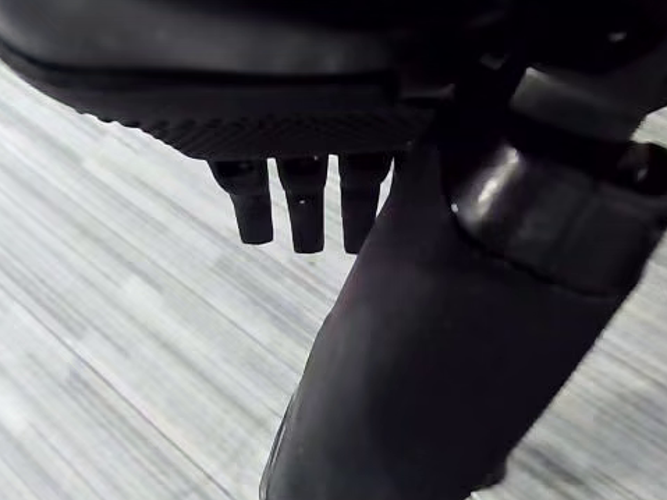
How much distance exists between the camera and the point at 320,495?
0.091 meters

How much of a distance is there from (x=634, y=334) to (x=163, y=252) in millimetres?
780

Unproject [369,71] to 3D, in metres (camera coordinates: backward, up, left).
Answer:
(-0.052, 0.022, -0.004)

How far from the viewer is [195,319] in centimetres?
75.4

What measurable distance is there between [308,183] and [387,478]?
3.76 inches

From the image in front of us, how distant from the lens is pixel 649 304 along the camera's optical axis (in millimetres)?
581

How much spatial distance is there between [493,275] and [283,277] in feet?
2.310

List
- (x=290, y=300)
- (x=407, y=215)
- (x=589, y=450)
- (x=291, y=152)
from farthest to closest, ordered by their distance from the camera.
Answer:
(x=290, y=300) > (x=589, y=450) > (x=291, y=152) > (x=407, y=215)

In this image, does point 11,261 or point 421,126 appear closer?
point 421,126

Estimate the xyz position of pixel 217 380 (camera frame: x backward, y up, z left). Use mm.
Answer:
(-720, -223, 197)

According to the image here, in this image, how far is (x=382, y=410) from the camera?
0.221ft

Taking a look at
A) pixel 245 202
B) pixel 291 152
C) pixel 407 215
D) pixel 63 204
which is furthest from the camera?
pixel 63 204

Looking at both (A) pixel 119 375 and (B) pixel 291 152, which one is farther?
(A) pixel 119 375

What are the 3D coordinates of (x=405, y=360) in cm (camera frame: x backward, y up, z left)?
(-6.1, -1.6, -1.1)

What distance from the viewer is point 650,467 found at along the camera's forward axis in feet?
1.759

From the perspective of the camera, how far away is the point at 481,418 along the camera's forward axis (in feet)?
0.202

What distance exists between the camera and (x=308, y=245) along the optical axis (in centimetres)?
18.6

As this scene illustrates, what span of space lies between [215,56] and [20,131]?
1129 millimetres

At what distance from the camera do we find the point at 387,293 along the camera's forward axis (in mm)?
60

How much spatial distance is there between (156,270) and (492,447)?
80.9 centimetres

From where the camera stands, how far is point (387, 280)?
0.197 ft

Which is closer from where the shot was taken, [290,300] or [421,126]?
[421,126]
